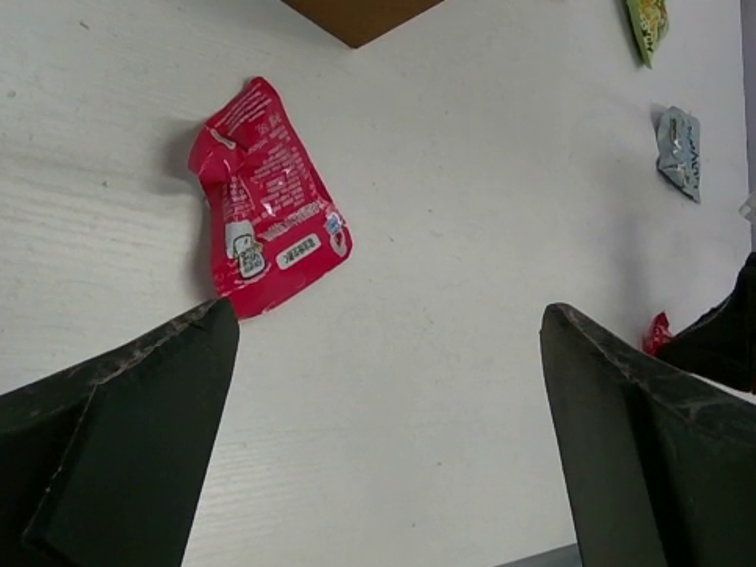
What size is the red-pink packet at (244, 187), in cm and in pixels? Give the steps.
Physical span ≈ 9.1 cm
Opposite edges: (210, 121), (299, 290)
Apparent span = √((299 − 210)² + (290 − 121)²) = 191 px
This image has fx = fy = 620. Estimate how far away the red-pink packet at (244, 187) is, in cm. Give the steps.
Distance = focal length × physical span ÷ apparent span = 620 × 9.1 ÷ 191 = 29.5 cm
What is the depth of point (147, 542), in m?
0.102
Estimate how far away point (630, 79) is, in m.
0.577
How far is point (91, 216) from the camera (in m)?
0.252
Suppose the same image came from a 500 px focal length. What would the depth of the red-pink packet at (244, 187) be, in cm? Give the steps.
Distance = focal length × physical span ÷ apparent span = 500 × 9.1 ÷ 191 = 23.8 cm
